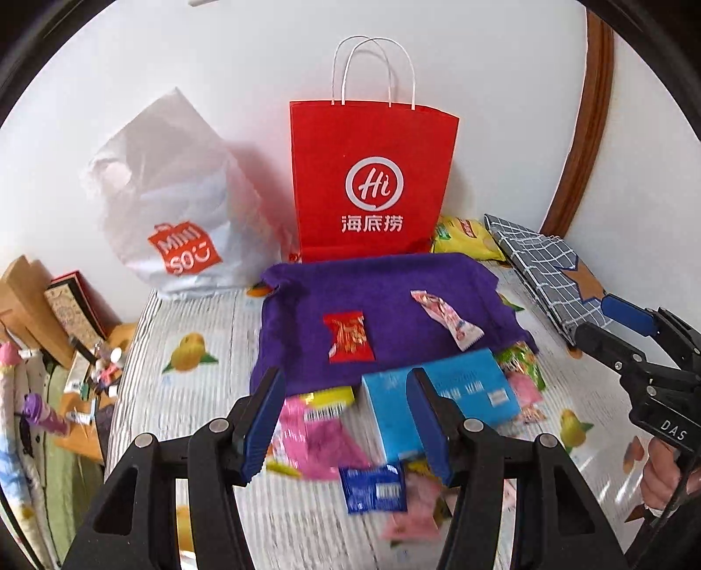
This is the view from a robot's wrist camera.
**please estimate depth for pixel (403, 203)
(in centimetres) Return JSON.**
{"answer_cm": 37.9}

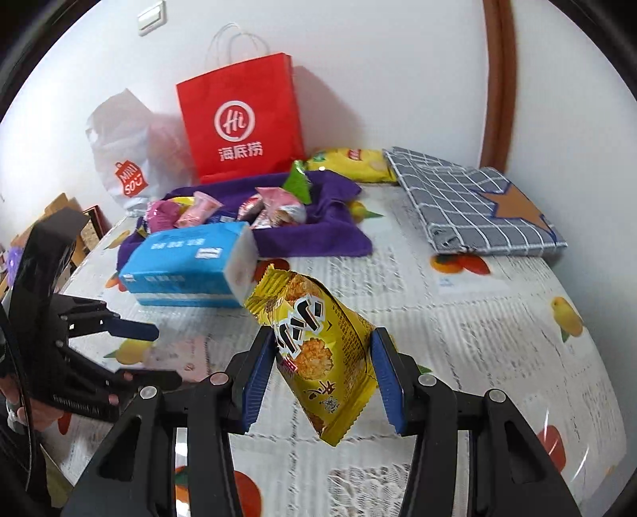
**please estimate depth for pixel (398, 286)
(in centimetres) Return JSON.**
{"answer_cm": 24.5}

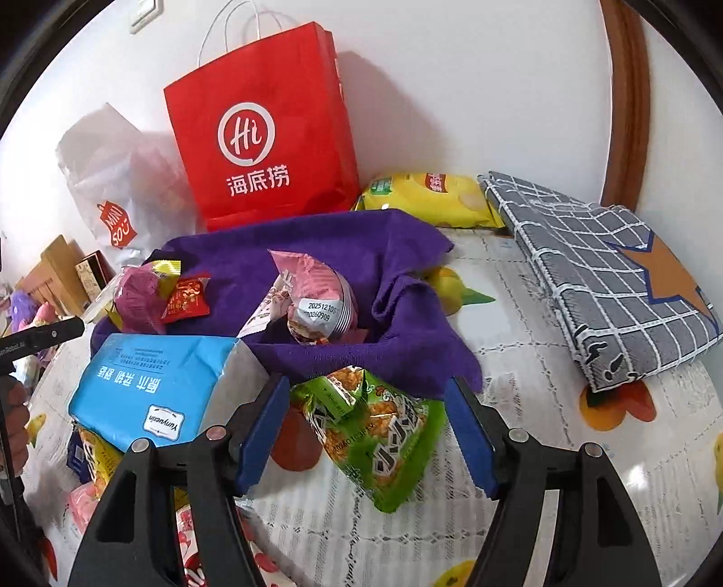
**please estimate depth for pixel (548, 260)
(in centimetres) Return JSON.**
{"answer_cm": 19.1}

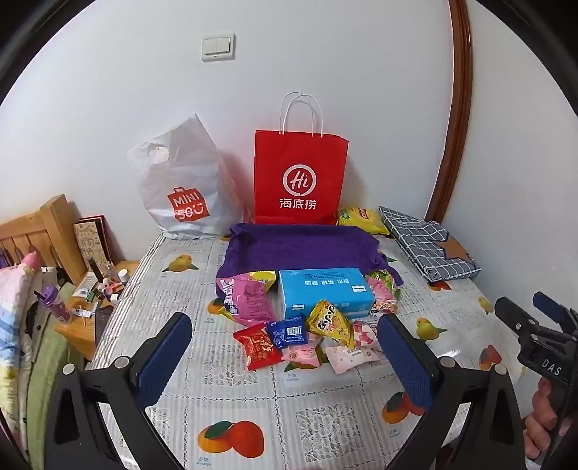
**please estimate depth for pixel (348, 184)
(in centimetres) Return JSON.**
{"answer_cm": 67.2}

